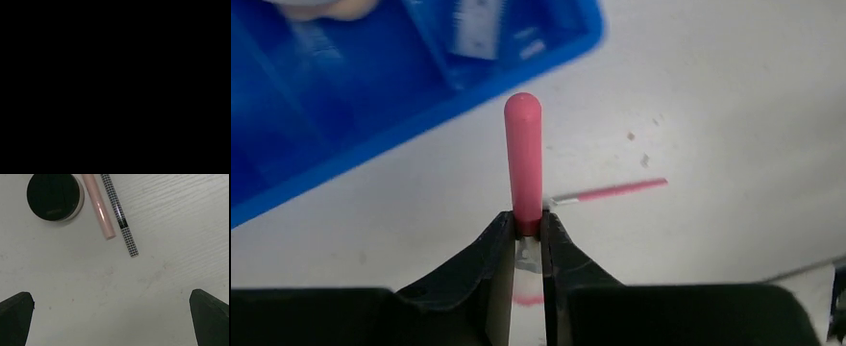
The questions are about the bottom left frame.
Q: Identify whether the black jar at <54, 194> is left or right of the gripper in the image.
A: left
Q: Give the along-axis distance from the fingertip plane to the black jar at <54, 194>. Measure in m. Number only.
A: 0.178
